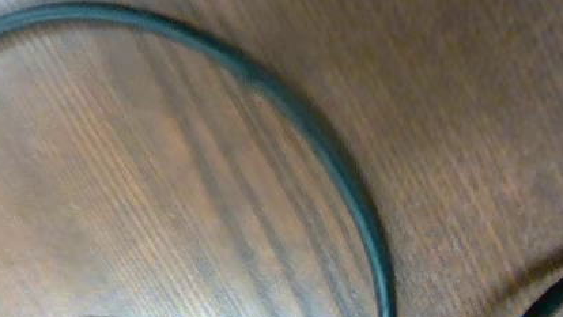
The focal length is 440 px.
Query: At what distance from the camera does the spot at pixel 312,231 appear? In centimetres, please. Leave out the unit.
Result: 13.9
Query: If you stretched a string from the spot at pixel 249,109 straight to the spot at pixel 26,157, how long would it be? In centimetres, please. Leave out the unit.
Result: 7.5
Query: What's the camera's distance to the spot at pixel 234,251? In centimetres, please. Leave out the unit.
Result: 14.0
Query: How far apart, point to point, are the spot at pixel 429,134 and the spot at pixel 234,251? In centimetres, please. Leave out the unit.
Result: 6.9
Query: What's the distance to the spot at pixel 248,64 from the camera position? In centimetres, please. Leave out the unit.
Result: 13.2
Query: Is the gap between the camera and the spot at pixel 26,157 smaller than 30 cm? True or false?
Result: True
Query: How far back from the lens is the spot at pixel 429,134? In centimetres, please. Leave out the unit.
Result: 13.4
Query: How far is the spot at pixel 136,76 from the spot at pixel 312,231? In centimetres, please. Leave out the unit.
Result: 7.2
